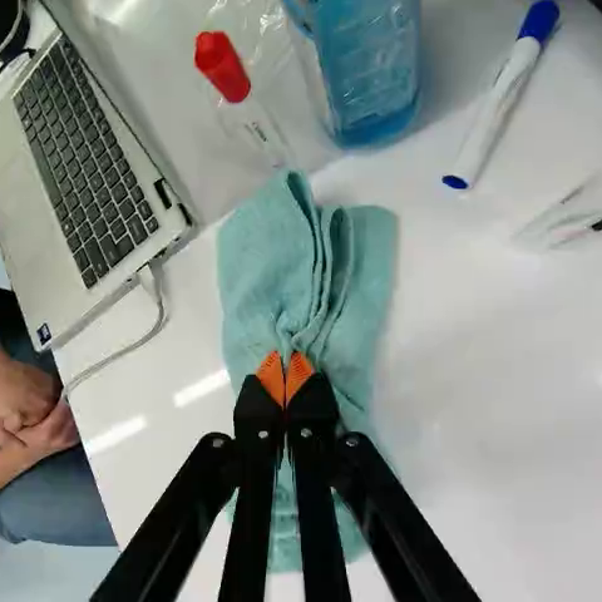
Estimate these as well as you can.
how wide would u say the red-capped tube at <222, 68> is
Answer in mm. 19
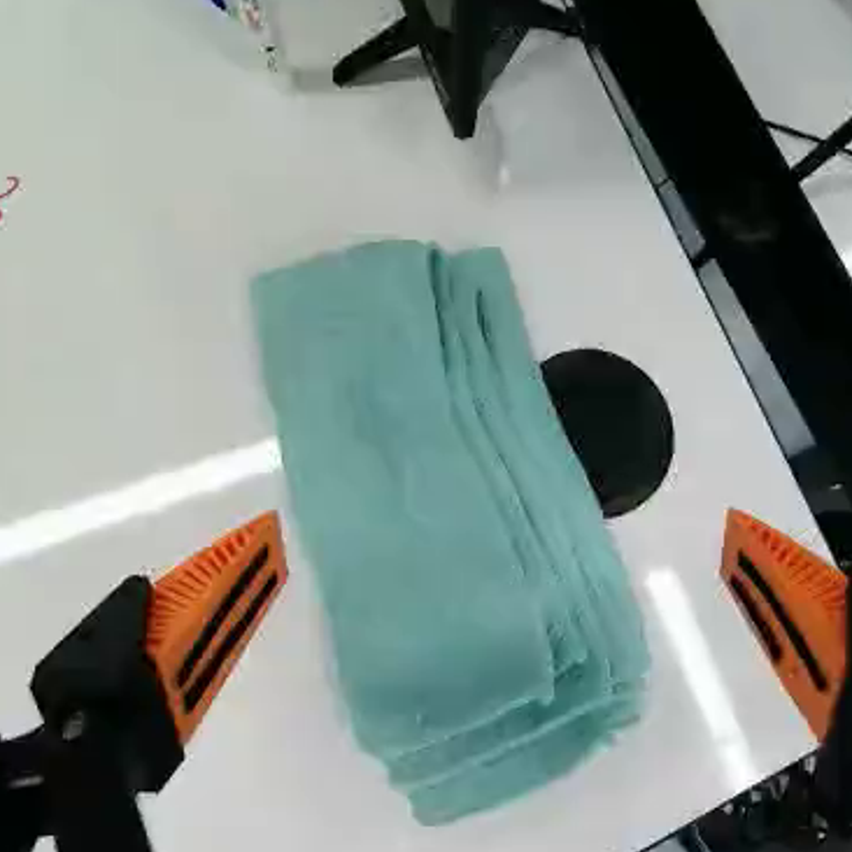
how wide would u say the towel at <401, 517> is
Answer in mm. 135
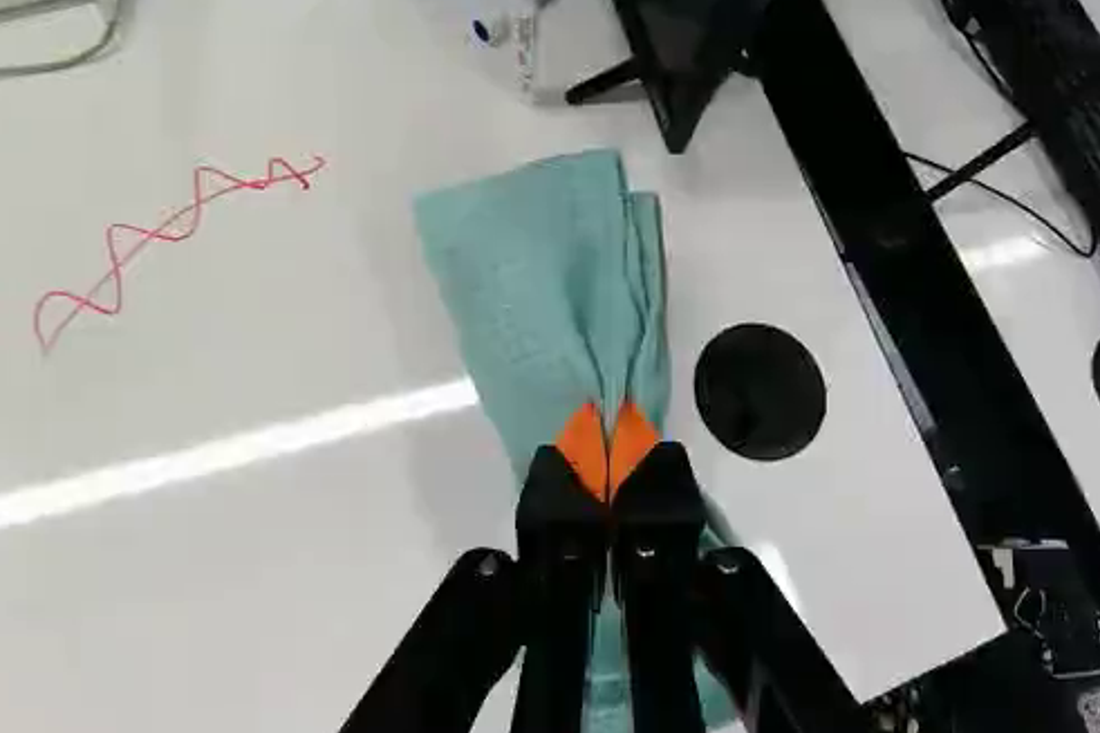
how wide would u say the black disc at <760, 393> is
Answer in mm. 88
